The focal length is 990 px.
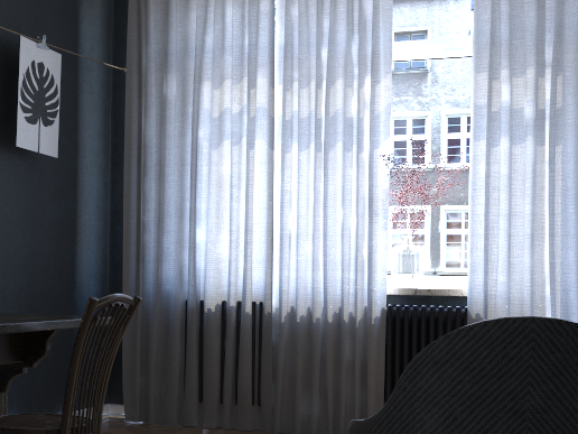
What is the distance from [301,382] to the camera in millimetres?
5504

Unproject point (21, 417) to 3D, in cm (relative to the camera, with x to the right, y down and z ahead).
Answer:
(-88, 66, 321)

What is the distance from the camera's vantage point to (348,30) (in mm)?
5540

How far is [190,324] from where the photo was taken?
5.75m

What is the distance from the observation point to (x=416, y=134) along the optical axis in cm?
583

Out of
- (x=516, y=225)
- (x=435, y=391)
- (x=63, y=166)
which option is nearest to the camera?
(x=435, y=391)

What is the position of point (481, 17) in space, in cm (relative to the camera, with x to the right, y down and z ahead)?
(101, -104, 537)

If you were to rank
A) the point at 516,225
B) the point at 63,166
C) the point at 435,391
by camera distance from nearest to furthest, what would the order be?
the point at 435,391 → the point at 516,225 → the point at 63,166

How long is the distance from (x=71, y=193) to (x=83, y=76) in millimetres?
711

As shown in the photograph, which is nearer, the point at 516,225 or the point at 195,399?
the point at 516,225

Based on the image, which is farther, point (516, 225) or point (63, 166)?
point (63, 166)

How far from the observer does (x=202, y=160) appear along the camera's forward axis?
585 centimetres

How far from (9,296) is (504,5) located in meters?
3.00

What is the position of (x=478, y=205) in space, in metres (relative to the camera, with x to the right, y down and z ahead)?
(1.00, -0.06, 5.30)

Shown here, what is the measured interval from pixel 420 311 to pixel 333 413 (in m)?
0.74

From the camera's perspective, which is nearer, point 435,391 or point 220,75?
point 435,391

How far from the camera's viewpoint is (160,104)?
590cm

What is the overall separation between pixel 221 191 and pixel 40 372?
1457 millimetres

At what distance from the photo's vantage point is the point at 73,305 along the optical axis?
5735 millimetres

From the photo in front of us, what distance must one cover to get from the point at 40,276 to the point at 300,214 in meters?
1.48

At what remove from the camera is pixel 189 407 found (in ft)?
18.8

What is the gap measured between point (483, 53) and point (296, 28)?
1.05m

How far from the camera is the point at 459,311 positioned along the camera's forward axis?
5.32 metres
